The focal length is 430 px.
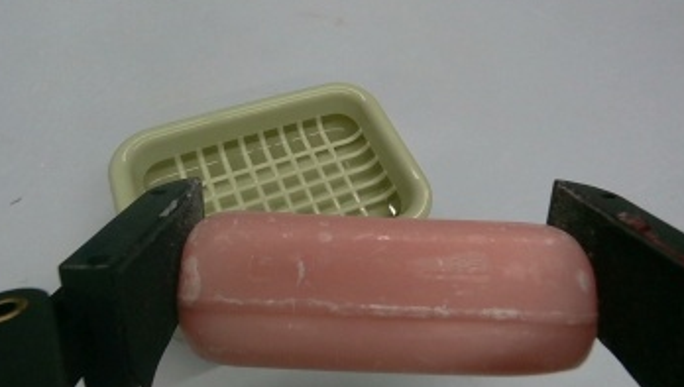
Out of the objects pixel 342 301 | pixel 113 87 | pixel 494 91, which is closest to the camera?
pixel 342 301

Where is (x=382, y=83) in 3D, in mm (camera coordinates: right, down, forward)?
(24, -66, 255)

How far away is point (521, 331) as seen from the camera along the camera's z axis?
0.216ft

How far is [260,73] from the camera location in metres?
0.25

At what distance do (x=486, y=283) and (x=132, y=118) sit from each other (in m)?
0.21

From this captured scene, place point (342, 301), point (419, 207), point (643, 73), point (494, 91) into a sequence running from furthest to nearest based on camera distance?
point (643, 73) > point (494, 91) > point (419, 207) > point (342, 301)

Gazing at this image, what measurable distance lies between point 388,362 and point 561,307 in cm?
2.8

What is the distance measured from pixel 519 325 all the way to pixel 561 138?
0.21 m

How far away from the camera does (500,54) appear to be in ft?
0.92

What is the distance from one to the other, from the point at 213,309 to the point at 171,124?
13.8 centimetres

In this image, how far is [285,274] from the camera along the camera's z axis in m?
0.07

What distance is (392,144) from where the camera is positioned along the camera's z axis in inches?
7.55

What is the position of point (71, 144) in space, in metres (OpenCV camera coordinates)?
(-0.135, -0.025, 0.209)

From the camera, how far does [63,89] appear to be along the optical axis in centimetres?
22.5

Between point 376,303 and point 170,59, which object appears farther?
point 170,59

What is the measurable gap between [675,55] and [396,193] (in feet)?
0.85

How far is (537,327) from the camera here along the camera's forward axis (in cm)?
6.6

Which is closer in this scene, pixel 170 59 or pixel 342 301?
pixel 342 301

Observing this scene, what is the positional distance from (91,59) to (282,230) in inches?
9.10

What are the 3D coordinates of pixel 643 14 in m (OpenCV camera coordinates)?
(0.231, -0.137, 0.325)

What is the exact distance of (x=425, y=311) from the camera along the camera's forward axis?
65 millimetres

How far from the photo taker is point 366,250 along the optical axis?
0.222 feet

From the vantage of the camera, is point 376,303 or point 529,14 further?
point 529,14
